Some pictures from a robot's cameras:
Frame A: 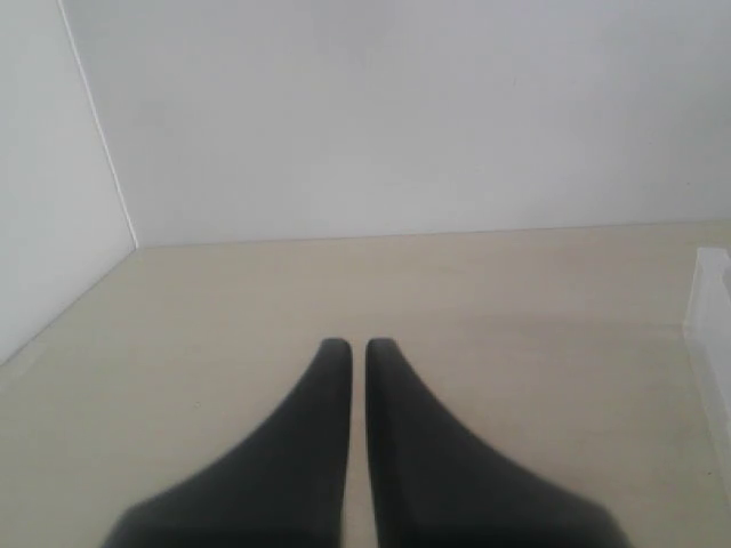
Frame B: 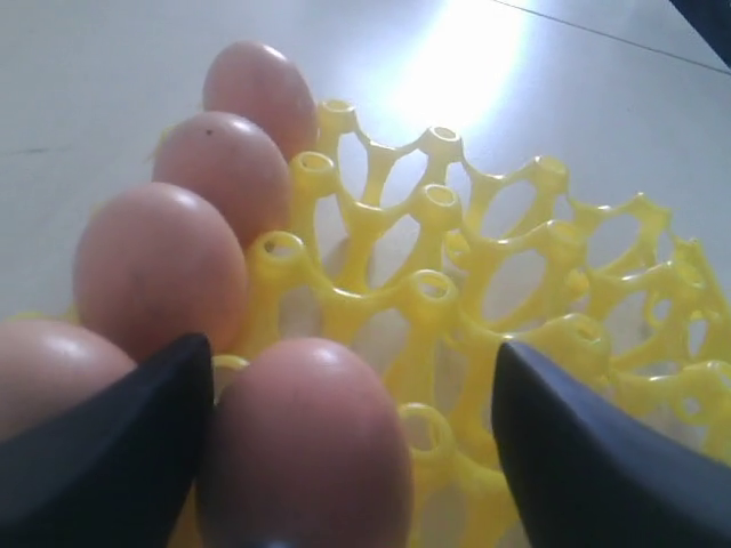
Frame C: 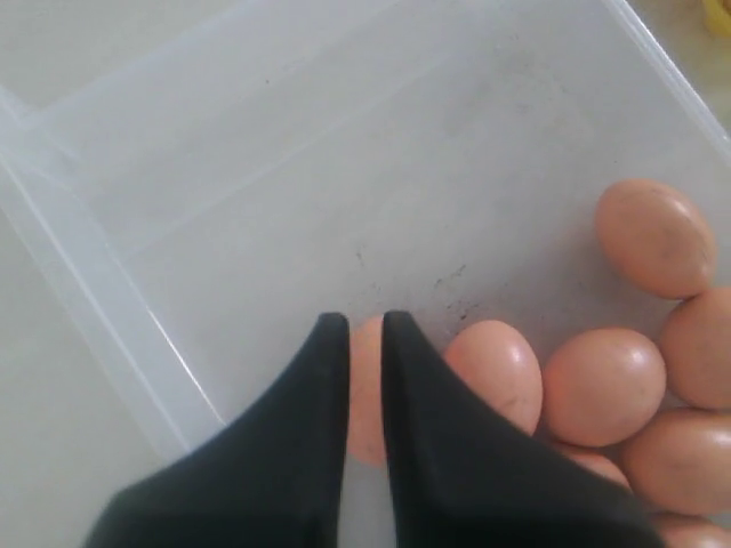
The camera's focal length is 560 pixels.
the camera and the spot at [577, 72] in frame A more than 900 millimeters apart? no
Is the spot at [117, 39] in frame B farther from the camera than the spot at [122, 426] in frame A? no
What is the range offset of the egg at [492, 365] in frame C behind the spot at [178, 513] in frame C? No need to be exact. approx. 167 millimeters
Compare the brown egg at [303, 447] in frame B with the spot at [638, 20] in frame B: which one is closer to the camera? the brown egg at [303, 447] in frame B
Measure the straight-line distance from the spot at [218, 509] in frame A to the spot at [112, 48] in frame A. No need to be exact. approx. 637 millimeters
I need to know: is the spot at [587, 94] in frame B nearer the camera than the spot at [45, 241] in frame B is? no
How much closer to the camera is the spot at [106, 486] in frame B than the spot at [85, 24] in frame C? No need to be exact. 219 millimeters
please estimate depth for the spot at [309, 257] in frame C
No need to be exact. approx. 268 millimeters
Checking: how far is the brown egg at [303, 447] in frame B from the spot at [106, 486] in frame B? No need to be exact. approx. 36 millimeters
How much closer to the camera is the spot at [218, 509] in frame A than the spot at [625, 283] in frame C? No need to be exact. 209 millimeters
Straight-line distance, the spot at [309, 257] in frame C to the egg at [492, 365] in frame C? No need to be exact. approx. 100 millimeters
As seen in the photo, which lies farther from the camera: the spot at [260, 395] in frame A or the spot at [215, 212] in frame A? the spot at [215, 212] in frame A
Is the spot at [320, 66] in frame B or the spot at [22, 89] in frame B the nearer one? the spot at [22, 89] in frame B
